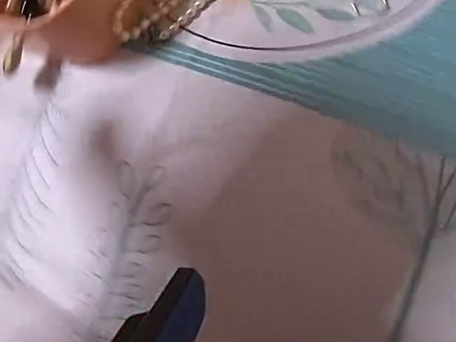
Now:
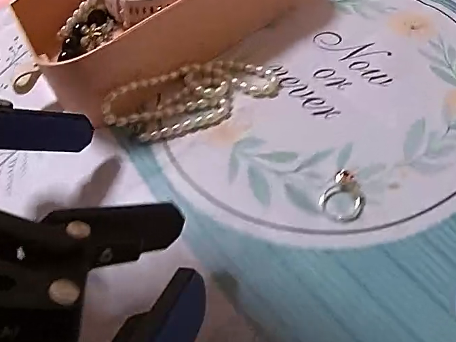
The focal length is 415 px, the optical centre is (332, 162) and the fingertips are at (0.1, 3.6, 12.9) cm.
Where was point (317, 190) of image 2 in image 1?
[343, 2]
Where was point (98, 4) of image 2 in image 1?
out of view
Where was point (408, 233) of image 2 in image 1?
[433, 7]
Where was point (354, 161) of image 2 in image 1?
out of view
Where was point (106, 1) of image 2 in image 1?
out of view
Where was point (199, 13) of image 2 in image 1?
out of view
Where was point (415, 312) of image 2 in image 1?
out of view
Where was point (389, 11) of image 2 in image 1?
out of view
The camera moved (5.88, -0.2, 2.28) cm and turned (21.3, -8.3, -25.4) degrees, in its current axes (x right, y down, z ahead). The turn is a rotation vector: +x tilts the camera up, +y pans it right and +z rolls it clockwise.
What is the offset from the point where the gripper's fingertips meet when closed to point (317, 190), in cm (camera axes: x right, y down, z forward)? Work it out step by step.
In image 1: (343, 2)
Lens distortion: small
Corrected for the turn = (343, 2) rotated by (-21.3, 8.3, 25.4) degrees = (432, 189)
Shift in x = 432 − 317 = 115 px
Pixels from centre = 432 − 332 = 100 px
Depth = (focal length × move right − pixels from centre × move ahead) / shift = (415 × 5.88 − 100 × 2.28) / 115 = (2440.2 − 228) / 115 = 2212.2 / 115 = 19.2 cm
Right of the camera = (x − centre x) × depth / focal length = (317 − 332) × 19.2 / 415 = -0.7 cm
Down from the camera = (y − centre y) × depth / focal length = (190 − 162) × 19.2 / 415 = 1.3 cm
Offset = (right, down, depth) − fingertips = (-0.7, 1.3, 19.2) − (0.1, 3.6, 12.9) = (-0.8, -2.3, 6.3) cm
Is that point where the fingertips would close? no
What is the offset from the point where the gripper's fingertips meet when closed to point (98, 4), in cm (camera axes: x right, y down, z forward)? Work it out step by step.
In image 1: out of view, so can't triangulate
Depth by eye ≈ 24.2 cm
Right of the camera ≈ -16.3 cm
Down from the camera ≈ -11.1 cm
Offset = (right, down, depth) − fingertips = (-16.3, -11.1, 24.2) − (0.1, 3.6, 12.9) = (-16.4, -14.7, 11.3) cm
Is that point where the fingertips would close? no
